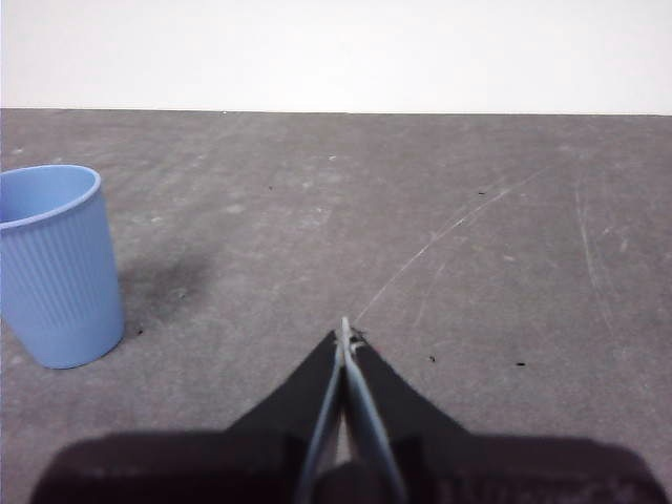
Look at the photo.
In this image, the depth of the point at (x=102, y=84) is roughly 752 mm.
Seen from the camera, the point at (x=80, y=87) lies at a depth of 758 mm.
In this image, the depth of the point at (x=576, y=150) is roughly 573 mm.
In the comparison between the point at (x=375, y=154) and the point at (x=369, y=65), the closer to the camera is the point at (x=375, y=154).
The image puts the point at (x=95, y=21) at a depth of 699 mm.
The point at (x=351, y=478) appears at a camera distance of 109 mm.
